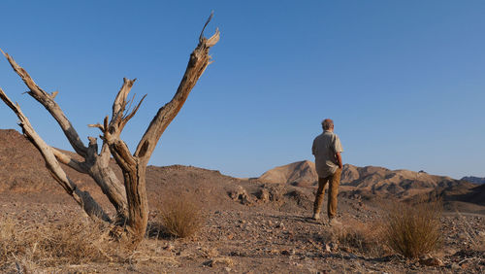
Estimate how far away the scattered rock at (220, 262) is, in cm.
387.4
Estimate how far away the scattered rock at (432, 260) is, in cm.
380.9
